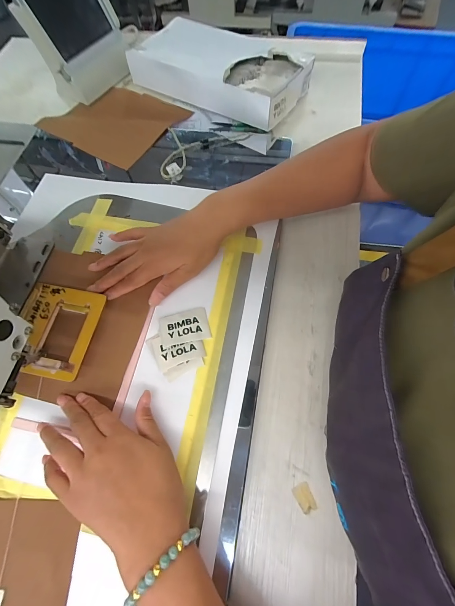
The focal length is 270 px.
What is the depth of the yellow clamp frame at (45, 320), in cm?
32.2
